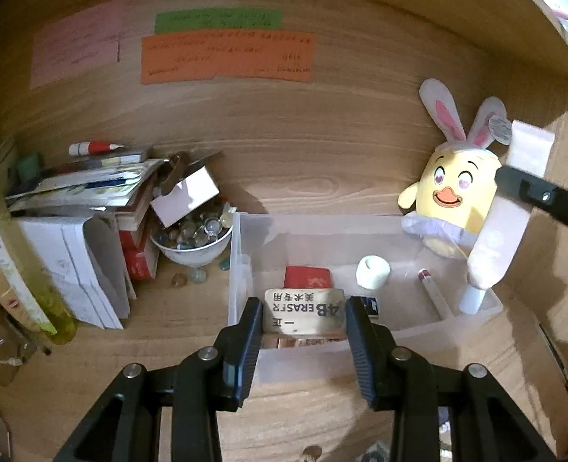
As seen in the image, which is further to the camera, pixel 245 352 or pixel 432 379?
pixel 245 352

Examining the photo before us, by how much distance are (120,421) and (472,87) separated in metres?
0.55

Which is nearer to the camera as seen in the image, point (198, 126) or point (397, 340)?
point (397, 340)

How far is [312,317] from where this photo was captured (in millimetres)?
119

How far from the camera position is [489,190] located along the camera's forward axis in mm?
271

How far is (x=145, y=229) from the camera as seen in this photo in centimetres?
26.7

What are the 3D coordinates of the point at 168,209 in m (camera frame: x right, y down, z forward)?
(-0.125, -0.023, 0.260)

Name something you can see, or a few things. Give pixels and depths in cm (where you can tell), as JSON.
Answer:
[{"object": "red box", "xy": [308, 279], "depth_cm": 30.0}, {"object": "white cap", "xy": [372, 271], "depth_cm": 29.4}, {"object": "clear plastic bin", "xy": [237, 279]}, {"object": "pen", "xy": [433, 293], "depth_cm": 28.2}, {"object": "green spray bottle", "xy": [13, 245]}]

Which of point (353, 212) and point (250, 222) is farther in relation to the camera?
point (353, 212)

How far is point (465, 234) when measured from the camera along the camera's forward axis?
0.28 metres

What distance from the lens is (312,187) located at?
0.38 meters

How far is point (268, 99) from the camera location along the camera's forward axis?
29.3 cm

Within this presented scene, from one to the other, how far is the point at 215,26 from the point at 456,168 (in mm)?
361

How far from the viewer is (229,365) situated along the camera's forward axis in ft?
0.24

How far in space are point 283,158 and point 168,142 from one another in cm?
15.5

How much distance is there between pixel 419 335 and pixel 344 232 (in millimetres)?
157

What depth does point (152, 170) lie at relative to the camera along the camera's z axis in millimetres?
240

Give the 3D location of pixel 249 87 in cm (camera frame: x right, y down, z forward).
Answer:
(-4.4, -17.2, 27.9)
